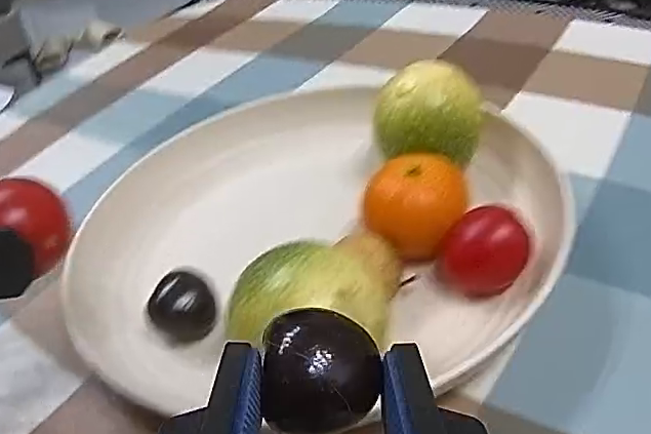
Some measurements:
<question>If the arm must grab whichever item is horizontally nearer the left edge of the image, which does it take, the small red tomato near 485,249 or the dark plum near 319,375?
[1] the dark plum [2] the small red tomato</question>
<answer>1</answer>
<question>If the column index for the dark plum near 319,375 were accidentally copied from the small red tomato near 485,249, would it be too large or too small, with columns numbered left to right?
[1] too small [2] too large</question>
<answer>2</answer>
